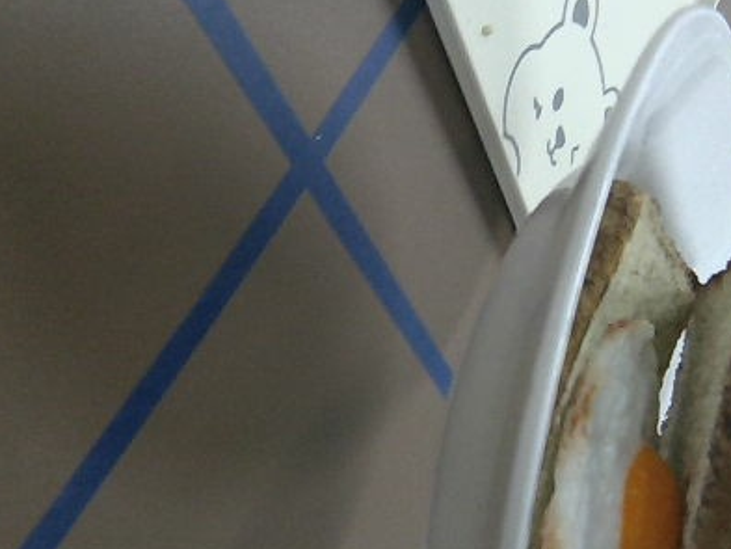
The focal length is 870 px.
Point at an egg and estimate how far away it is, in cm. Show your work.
Position in the image: (609, 527)
Endpoints: (552, 492), (680, 515)
Size in pixels = sqrt((680 - 552)^2 + (515 - 492)^2) = 130 px
Physical size: about 2.1 cm
Depth = focal length * physical size / size in pixels = 870 * 2.1 / 130 = 14.1 cm
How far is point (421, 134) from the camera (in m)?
0.296
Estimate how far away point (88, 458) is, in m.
0.202
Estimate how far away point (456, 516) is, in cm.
14.0
